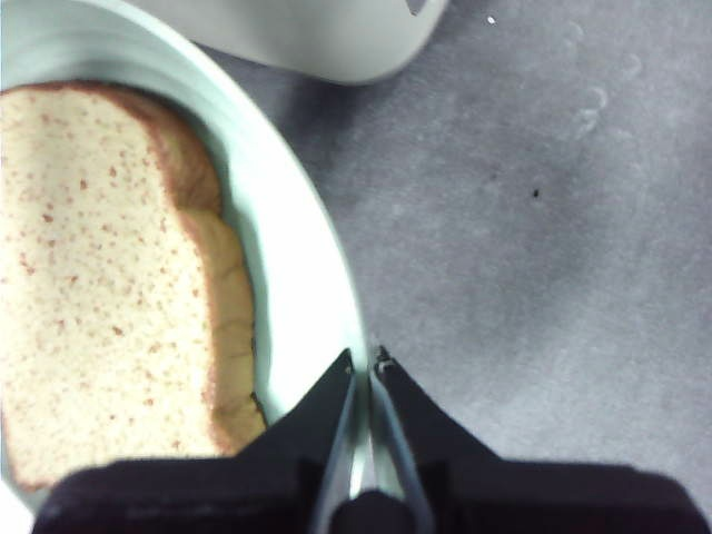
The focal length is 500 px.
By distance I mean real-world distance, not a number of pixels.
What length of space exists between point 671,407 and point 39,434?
275 millimetres

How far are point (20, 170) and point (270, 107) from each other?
0.602 ft

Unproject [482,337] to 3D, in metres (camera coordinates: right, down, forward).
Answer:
(0.064, 0.039, 0.274)

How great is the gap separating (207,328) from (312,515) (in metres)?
0.10

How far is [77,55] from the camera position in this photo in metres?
0.16

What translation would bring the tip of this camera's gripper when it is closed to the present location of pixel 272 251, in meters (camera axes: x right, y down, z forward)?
(-0.029, -0.030, 0.025)

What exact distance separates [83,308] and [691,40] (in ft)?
0.99

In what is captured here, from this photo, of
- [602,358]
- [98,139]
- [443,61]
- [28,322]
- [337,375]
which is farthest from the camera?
[443,61]

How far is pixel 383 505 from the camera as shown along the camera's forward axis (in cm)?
6.4

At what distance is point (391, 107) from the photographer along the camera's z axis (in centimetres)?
30.2

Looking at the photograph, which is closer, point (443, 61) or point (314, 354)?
point (314, 354)

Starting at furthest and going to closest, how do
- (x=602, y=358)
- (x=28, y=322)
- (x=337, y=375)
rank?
(x=602, y=358)
(x=28, y=322)
(x=337, y=375)

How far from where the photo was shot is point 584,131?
0.27 metres

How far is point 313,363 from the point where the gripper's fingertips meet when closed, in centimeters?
2.9

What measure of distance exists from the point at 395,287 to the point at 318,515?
0.22 meters

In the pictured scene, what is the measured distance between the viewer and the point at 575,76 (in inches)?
10.63

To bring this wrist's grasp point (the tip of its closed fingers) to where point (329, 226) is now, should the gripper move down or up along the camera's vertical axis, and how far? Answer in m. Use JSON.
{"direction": "up", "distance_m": 0.035}

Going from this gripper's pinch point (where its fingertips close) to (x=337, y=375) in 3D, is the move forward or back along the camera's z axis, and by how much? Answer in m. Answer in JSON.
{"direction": "back", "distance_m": 0.023}

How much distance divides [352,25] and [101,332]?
0.18 m

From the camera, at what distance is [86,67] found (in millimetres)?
159

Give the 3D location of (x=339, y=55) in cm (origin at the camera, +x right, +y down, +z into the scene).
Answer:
(-1.3, -11.0, 26.4)

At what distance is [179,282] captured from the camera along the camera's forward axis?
15.5cm

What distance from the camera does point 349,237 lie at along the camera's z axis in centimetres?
30.2

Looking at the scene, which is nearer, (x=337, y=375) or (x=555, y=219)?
(x=337, y=375)

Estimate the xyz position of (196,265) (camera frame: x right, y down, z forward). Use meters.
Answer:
(-0.051, 0.000, 0.152)

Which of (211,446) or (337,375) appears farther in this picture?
(211,446)

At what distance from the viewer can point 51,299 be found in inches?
6.87
